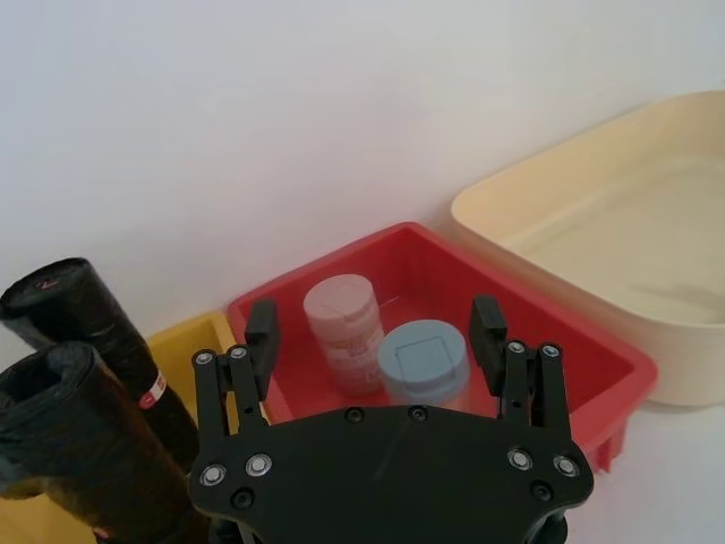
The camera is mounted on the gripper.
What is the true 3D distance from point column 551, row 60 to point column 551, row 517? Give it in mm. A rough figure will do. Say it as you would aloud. four hundred sixty-five millimetres
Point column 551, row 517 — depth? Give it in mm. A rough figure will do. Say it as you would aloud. ninety-four millimetres
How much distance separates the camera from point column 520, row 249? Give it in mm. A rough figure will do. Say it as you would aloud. four hundred seventy-five millimetres
